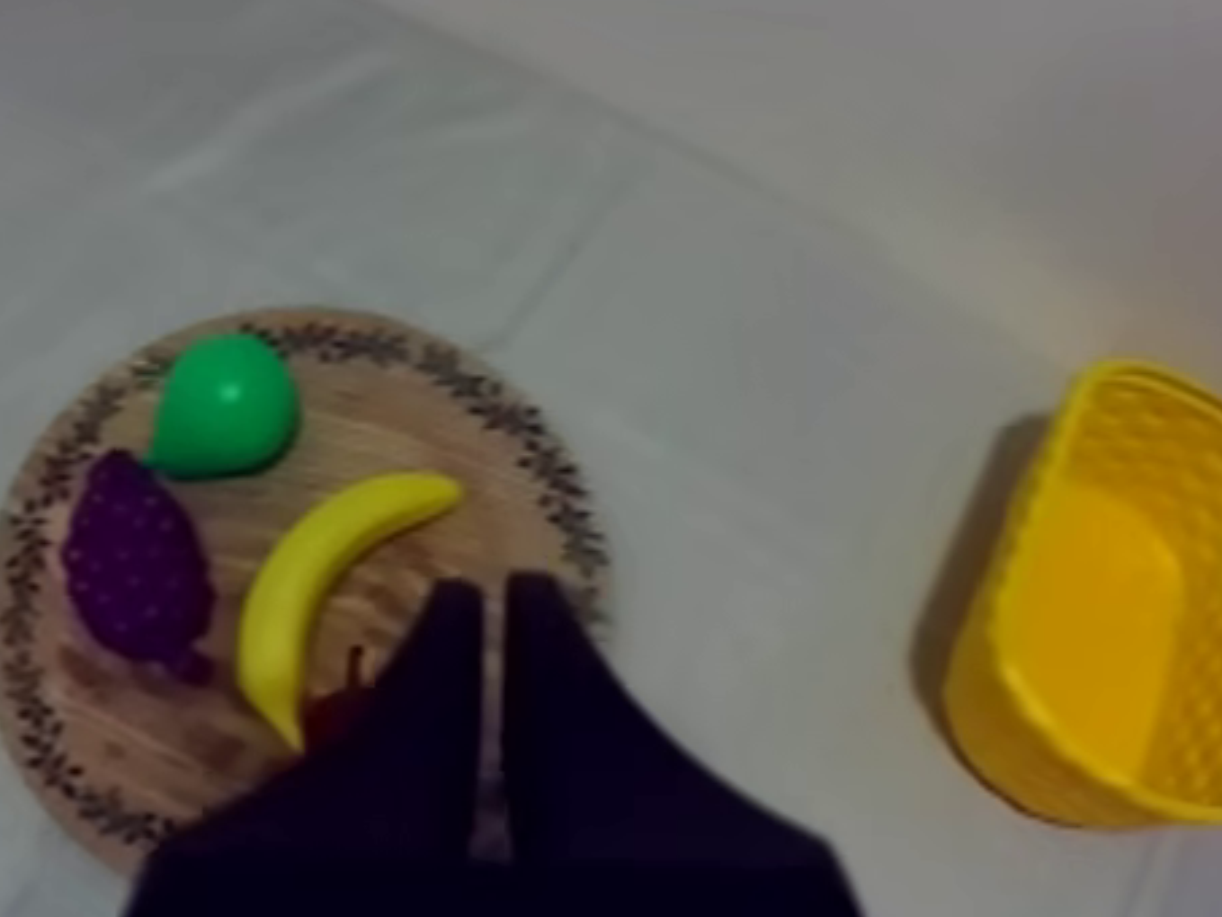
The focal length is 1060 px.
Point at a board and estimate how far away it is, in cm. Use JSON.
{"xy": [419, 416], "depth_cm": 52.5}
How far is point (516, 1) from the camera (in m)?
0.62
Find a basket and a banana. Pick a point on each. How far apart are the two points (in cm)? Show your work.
Basket: pixel (1142, 597), depth: about 51.2 cm
Banana: pixel (316, 583), depth: about 45.7 cm
Offset in the image plane: about 43.8 cm
Depth offset = 51.2 - 45.7 = 5.5 cm
Distance = sqrt(offset in the image plane^2 + depth offset^2) = sqrt(43.8^2 + 5.5^2) = 44.1 cm
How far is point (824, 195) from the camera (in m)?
0.60
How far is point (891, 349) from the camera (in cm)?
57.7
